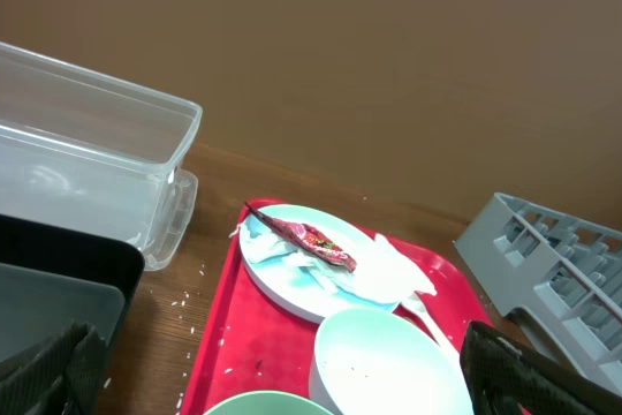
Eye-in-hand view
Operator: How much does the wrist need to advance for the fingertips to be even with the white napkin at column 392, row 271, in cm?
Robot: 27.0
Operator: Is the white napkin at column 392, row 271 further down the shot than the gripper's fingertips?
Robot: no
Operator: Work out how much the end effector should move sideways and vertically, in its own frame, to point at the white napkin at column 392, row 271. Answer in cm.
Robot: right by 12.1, down by 17.2
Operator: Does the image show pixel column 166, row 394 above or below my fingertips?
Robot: below
